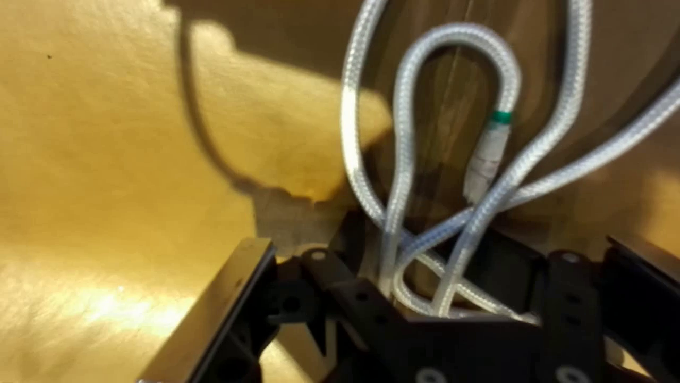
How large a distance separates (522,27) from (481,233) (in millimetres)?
70

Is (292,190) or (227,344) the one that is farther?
(292,190)

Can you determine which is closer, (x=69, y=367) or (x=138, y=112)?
(x=138, y=112)

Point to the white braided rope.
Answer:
(404, 133)

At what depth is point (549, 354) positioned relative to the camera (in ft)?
0.25

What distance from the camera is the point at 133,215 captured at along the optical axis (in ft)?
0.49

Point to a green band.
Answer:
(502, 117)

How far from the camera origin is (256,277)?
0.11 m

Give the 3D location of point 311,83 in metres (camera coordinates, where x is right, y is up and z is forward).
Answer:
(-0.009, 0.036, 0.130)

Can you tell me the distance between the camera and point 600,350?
0.08 metres

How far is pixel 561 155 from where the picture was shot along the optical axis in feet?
0.46

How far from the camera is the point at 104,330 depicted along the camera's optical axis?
0.555 feet

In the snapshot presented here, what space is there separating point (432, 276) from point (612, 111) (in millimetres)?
88

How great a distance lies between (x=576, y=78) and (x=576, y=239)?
2.53 inches

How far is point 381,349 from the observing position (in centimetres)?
7.7

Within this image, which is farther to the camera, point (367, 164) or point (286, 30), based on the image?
point (367, 164)

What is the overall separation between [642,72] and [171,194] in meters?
0.17

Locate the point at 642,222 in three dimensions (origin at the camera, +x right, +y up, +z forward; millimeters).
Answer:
(114, -12, 146)

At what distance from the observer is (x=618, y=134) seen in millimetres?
130
